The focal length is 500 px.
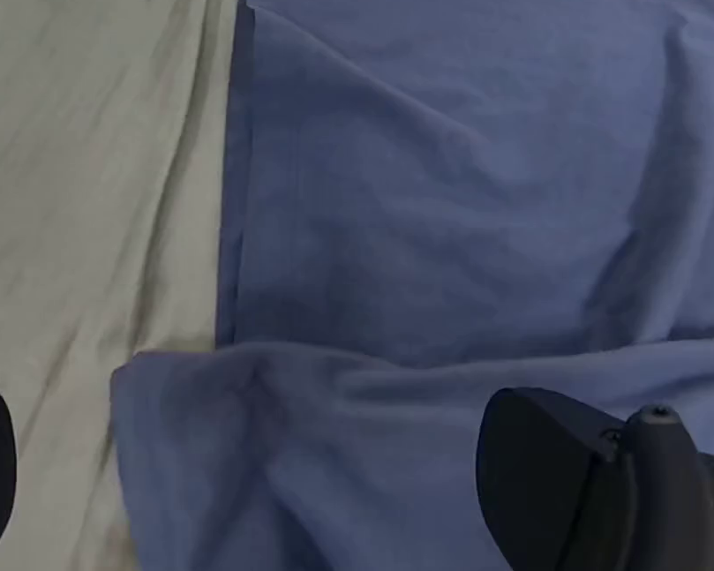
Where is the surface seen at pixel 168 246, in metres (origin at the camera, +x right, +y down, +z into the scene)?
(-0.069, -0.013, 0.175)

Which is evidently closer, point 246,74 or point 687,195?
point 246,74

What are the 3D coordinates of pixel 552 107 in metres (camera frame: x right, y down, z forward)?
(0.102, -0.084, 0.234)

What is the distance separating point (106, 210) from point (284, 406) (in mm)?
99

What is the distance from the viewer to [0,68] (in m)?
0.18

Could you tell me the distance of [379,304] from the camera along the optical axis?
0.18 metres

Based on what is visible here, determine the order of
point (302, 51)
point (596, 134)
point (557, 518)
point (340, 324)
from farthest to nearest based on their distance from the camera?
point (596, 134) > point (302, 51) > point (340, 324) > point (557, 518)

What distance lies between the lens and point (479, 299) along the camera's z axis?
0.641 ft

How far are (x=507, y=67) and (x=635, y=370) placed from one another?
6.08 inches

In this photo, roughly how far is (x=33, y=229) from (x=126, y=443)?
90 mm

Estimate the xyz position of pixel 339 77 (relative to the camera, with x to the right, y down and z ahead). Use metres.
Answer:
(-0.006, -0.090, 0.207)

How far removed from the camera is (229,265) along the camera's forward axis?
0.18 meters

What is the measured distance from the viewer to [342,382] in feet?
0.55

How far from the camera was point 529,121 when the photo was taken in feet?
0.74

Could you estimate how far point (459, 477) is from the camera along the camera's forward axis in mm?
169

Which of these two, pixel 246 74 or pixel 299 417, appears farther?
pixel 246 74

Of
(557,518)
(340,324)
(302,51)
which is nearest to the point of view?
(557,518)

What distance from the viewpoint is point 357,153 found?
0.20 metres

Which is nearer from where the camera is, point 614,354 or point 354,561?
point 354,561

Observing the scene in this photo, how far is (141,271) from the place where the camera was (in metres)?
0.17

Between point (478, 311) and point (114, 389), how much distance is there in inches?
5.31

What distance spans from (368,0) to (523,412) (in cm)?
21.2

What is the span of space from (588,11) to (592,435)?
0.945 feet
